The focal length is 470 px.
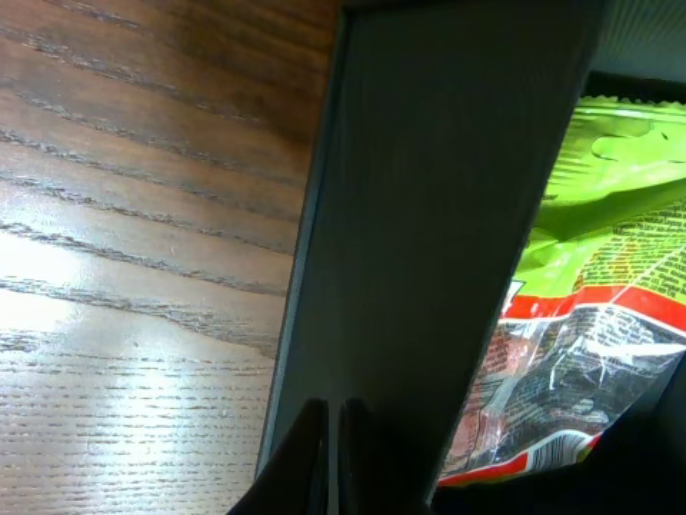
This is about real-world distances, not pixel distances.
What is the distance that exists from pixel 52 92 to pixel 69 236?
1.42 inches

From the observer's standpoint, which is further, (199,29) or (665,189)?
(665,189)

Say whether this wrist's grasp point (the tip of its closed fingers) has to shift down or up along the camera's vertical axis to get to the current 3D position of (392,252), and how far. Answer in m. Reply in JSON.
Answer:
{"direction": "up", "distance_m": 0.035}

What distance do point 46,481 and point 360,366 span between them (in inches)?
4.77

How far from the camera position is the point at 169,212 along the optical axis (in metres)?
0.12

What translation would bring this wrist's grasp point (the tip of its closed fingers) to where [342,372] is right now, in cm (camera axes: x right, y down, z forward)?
(0.3, -0.6, 1.5)

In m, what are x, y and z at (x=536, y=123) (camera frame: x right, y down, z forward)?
(0.025, -0.017, 0.060)

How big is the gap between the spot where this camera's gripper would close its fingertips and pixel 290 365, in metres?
0.06

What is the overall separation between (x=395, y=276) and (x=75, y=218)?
8.5 centimetres

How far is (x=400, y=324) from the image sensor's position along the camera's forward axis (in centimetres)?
8.8

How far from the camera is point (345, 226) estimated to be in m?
0.12

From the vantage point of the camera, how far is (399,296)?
0.292ft

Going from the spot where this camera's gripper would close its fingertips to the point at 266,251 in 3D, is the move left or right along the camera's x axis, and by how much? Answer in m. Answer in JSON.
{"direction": "left", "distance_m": 0.019}

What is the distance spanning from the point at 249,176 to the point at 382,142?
0.04 metres

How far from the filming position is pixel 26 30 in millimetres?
99

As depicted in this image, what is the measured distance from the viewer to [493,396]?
6.12 inches

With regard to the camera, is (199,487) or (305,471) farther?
(199,487)

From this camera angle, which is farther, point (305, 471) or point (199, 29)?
point (199, 29)

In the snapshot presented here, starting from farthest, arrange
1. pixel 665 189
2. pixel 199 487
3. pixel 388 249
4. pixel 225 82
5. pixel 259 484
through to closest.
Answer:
1. pixel 199 487
2. pixel 665 189
3. pixel 225 82
4. pixel 388 249
5. pixel 259 484

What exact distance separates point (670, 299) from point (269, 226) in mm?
134

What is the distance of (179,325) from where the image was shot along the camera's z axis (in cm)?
13.9

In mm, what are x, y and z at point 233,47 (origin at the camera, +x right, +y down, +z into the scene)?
(-27, -52, 113)

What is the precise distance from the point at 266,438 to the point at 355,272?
0.293 ft

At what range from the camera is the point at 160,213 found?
0.12 metres

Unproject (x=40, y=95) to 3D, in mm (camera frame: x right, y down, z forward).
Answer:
(-70, -37, 104)

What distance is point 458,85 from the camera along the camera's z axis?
0.245 ft

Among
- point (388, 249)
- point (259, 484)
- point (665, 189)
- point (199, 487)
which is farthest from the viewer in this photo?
point (199, 487)
